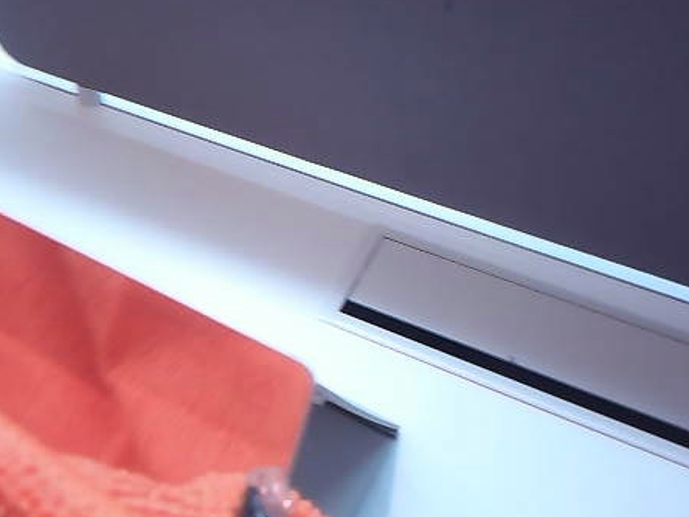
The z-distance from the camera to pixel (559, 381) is 48.0 cm.
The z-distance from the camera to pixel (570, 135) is 49.1 cm.
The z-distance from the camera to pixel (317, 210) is 58.1 cm.
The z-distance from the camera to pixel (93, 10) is 57.6 cm.
